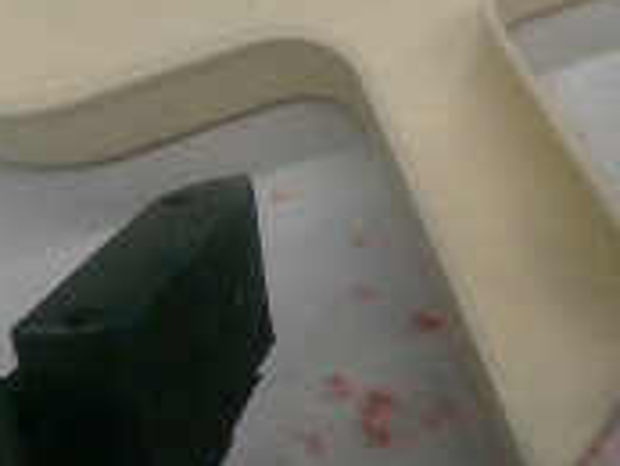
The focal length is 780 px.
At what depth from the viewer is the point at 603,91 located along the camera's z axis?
0.457 feet

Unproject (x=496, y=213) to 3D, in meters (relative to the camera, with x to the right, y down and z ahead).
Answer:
(0.032, -0.003, 0.131)

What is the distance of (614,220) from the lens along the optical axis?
12.4 cm

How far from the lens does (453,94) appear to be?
0.146 metres

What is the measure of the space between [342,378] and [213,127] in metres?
0.057

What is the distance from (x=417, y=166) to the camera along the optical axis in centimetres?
14.0

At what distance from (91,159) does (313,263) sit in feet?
0.155

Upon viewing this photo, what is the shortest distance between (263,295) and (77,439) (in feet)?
0.115

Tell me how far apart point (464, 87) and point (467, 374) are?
2.25 inches

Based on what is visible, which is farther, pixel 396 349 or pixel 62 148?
pixel 62 148

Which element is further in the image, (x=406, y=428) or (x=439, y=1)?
(x=439, y=1)

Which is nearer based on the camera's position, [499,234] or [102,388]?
[102,388]

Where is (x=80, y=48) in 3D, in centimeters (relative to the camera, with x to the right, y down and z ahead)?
(-4.4, -3.6, 17.0)

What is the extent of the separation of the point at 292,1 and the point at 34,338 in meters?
0.108

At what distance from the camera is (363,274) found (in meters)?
0.132

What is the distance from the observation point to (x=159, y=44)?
0.167 metres

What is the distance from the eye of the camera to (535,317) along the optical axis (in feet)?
0.395

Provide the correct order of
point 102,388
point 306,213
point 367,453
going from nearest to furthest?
point 102,388 < point 367,453 < point 306,213

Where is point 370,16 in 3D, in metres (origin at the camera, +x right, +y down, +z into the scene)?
(0.013, -0.043, 0.160)

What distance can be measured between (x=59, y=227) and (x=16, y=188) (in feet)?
0.042

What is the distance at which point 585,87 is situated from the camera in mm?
140

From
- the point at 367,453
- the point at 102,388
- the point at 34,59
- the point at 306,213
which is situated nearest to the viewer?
the point at 102,388

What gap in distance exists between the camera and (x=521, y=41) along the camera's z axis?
0.149 meters
